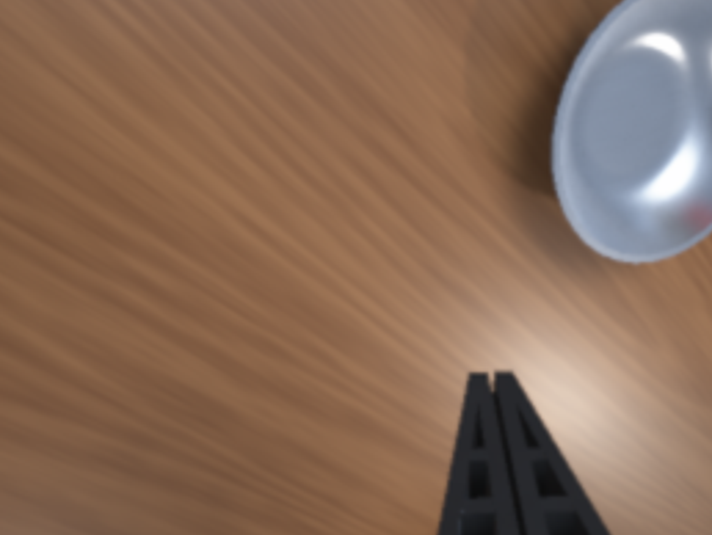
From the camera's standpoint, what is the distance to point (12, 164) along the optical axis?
187 mm

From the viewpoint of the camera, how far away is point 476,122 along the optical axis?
225 mm

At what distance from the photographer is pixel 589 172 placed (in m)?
0.241

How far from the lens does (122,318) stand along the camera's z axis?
0.210 meters

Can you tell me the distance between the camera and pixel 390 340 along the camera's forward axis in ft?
0.799

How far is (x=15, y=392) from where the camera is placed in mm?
208

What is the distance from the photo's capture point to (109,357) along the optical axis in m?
0.213
